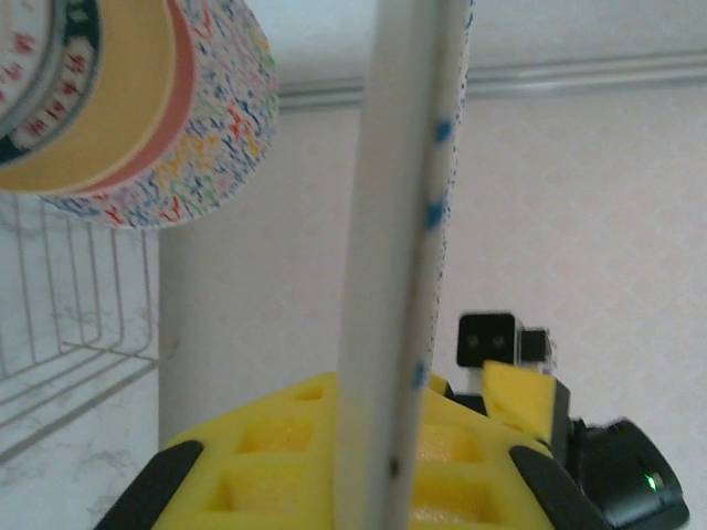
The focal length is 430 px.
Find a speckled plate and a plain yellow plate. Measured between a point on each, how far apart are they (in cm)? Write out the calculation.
Speckled plate: pixel (224, 140), depth ≈ 41.1 cm
Plain yellow plate: pixel (122, 116), depth ≈ 29.0 cm
Offset across the image ≈ 3.9 cm
Depth offset = 41.1 - 29.0 = 12.1 cm
Distance = sqrt(offset across the image^2 + depth offset^2) = sqrt(3.9^2 + 12.1^2) = 12.7 cm
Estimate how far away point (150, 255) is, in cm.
62.3
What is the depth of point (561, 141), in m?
0.647
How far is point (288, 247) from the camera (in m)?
0.685
